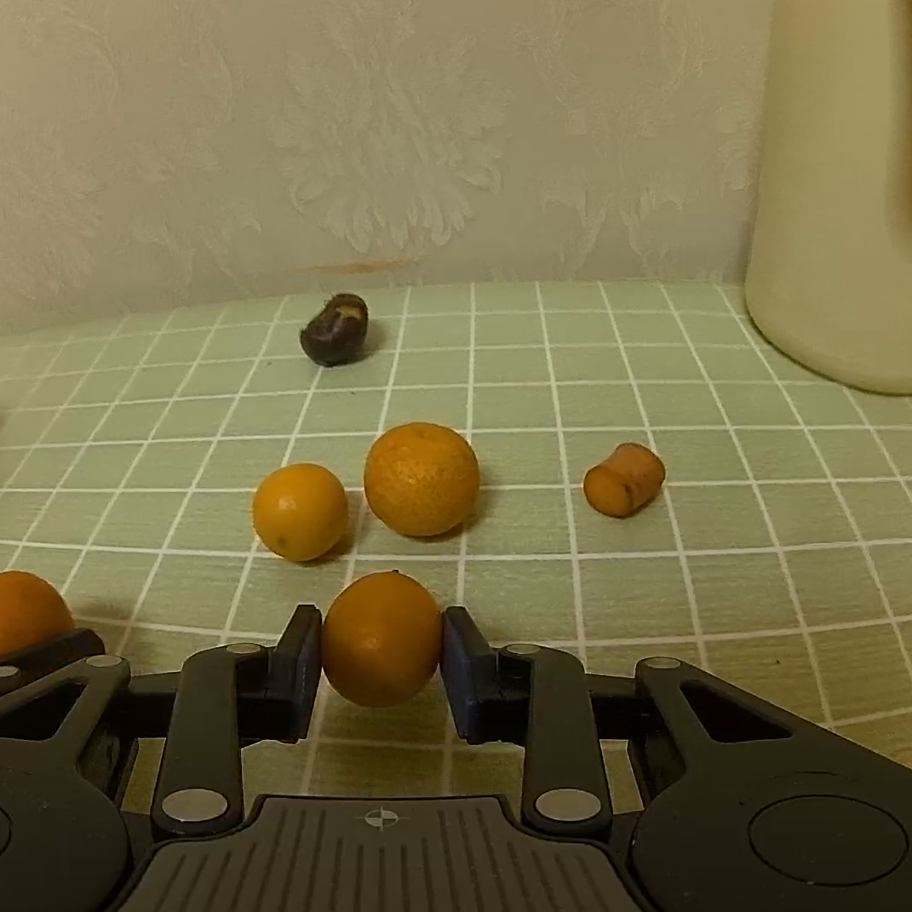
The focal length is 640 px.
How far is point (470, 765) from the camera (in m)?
0.158
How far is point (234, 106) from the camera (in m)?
0.335
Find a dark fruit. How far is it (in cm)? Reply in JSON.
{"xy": [332, 339], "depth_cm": 30.8}
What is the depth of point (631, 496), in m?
0.207
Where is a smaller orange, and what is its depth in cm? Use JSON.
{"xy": [299, 512], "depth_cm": 20.7}
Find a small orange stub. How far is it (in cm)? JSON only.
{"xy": [626, 481], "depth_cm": 20.7}
